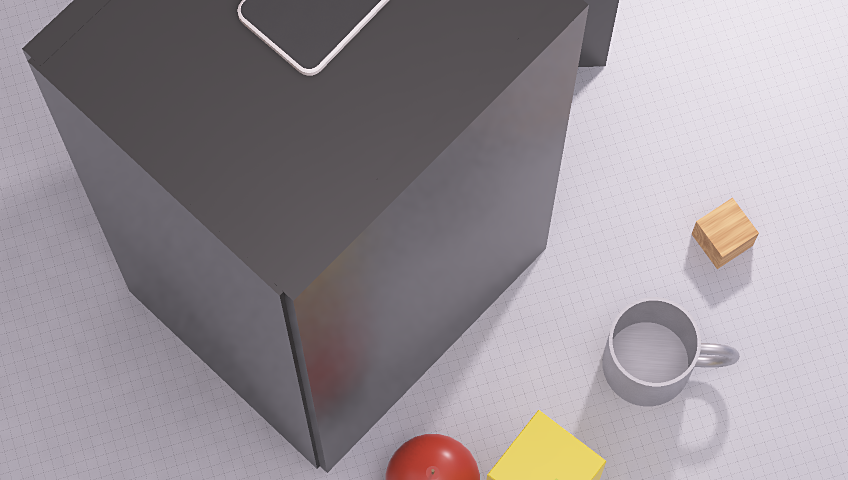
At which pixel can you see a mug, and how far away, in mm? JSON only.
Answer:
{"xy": [657, 351], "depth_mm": 2088}

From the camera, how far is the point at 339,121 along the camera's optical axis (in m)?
1.55

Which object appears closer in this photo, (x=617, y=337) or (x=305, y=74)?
(x=305, y=74)

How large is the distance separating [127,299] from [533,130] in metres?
0.53

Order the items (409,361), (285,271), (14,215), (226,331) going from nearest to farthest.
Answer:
(285,271), (226,331), (409,361), (14,215)

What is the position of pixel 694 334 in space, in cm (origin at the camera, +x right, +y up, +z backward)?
(23.0, -8.0, -202.7)

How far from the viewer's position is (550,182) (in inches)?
75.27

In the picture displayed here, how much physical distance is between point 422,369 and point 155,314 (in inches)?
9.45

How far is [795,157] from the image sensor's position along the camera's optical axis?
214.3 centimetres

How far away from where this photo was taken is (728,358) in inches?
80.52

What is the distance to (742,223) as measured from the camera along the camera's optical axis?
2084 millimetres

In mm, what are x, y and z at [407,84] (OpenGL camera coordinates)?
(-11, 101, -1558)

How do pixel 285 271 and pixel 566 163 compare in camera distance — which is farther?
pixel 566 163

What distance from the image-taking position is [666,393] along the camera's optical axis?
6.685 ft

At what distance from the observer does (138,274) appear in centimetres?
196.9

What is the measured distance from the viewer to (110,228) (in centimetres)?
188.3

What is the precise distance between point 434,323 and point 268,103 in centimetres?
44.3

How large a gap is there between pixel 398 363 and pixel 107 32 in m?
0.49
